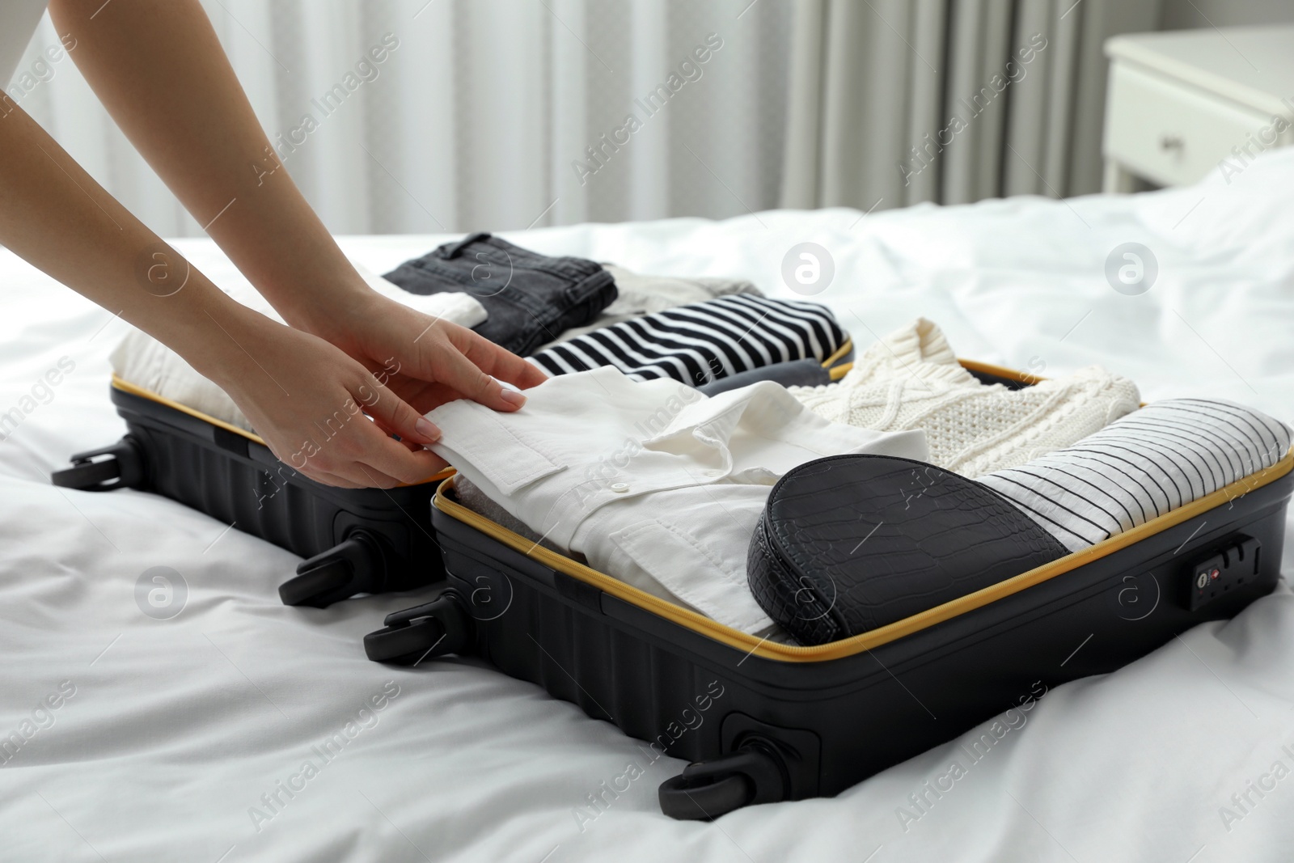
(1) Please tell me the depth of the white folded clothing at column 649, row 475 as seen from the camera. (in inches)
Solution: 42.1 inches
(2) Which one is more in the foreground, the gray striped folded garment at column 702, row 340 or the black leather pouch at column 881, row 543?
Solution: the black leather pouch
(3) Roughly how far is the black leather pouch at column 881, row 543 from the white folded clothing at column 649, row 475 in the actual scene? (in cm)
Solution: 15.4 centimeters
